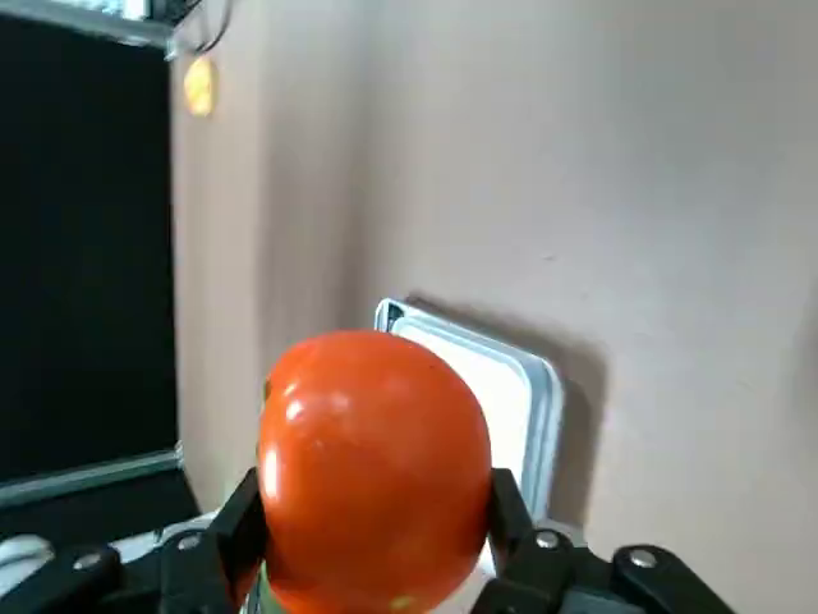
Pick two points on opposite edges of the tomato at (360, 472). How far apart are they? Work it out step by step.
True size ≈ 5.9 cm
Edge pixels: (258, 472), (491, 472)
Size in pixels = 491 - 258 = 233 px
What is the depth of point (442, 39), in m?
0.374
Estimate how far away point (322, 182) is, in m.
0.553
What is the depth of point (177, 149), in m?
1.169
